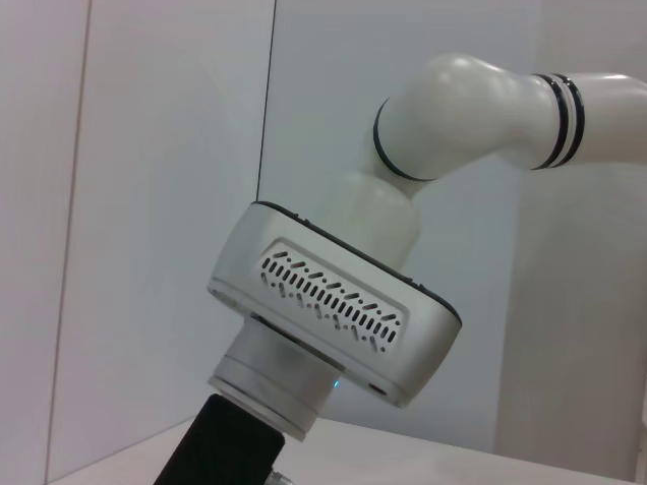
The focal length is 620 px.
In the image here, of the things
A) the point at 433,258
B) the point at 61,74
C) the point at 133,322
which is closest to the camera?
the point at 61,74

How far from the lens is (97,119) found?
59.4 centimetres

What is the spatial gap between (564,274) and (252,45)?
0.622 m

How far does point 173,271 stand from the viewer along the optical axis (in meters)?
0.745

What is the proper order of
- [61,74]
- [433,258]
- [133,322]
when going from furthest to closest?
[433,258] > [133,322] > [61,74]

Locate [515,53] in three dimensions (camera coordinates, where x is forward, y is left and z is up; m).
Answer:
(0.857, -0.261, 0.259)

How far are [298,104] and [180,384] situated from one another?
43.6 cm

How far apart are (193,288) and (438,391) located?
369 mm

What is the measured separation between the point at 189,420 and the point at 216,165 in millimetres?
340

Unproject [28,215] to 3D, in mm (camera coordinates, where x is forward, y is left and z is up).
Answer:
(528, 249, 23)

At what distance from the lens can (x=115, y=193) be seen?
62.9 cm

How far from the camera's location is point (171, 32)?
0.694m

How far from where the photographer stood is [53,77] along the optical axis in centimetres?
53.7

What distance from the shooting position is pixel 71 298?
1.920 feet

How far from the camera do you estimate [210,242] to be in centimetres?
82.0

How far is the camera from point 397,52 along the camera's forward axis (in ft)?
2.923

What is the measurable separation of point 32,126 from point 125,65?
0.140 metres

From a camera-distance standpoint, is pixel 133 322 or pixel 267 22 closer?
pixel 133 322

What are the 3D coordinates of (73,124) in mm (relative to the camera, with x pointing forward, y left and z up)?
(565, 226, 107)

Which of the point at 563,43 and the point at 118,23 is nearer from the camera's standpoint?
the point at 118,23

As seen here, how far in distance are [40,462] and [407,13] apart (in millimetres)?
723

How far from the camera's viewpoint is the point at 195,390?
2.719 feet

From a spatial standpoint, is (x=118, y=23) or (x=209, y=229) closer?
(x=118, y=23)
